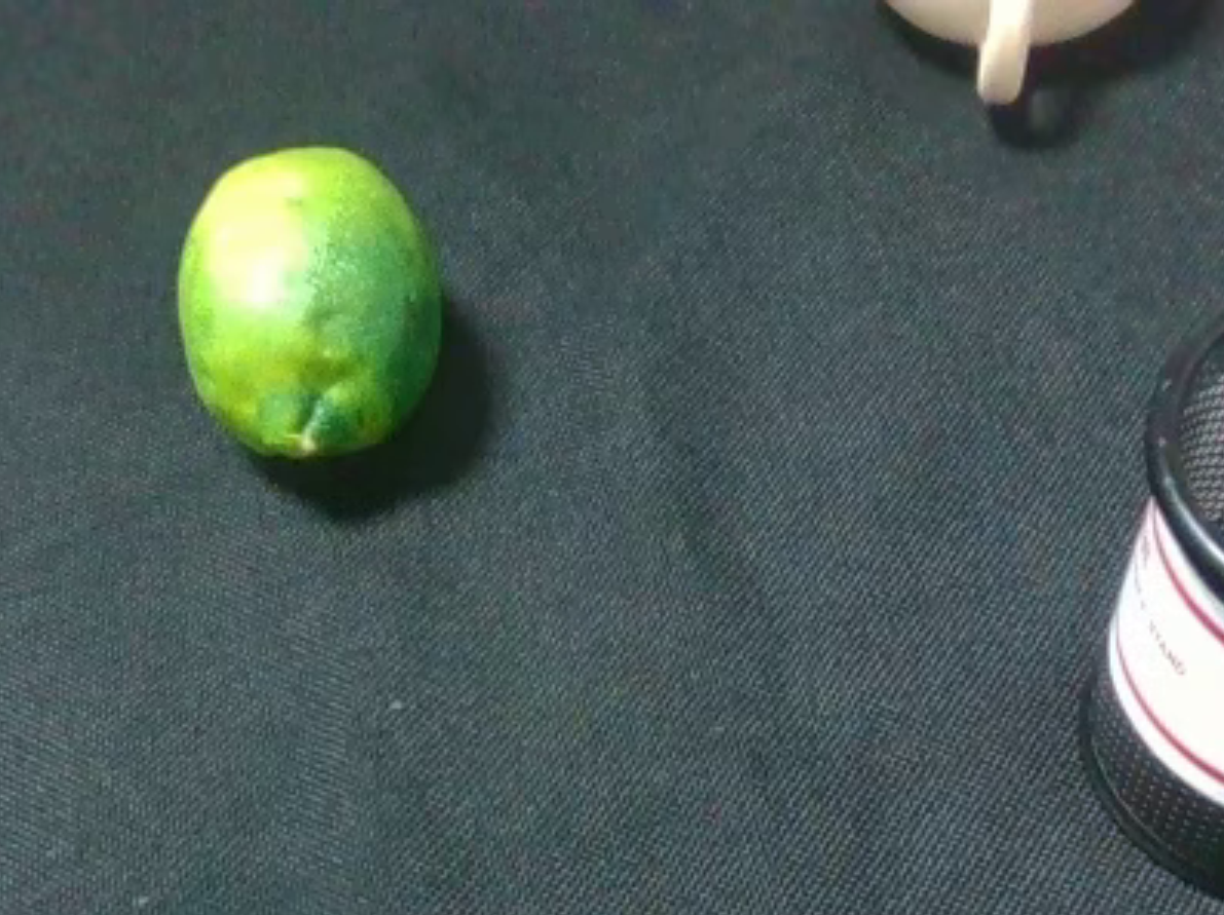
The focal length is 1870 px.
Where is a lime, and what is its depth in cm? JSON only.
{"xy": [312, 300], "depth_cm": 42.8}
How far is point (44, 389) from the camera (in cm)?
49.3
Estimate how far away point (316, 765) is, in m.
0.422
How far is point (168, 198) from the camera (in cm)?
52.8
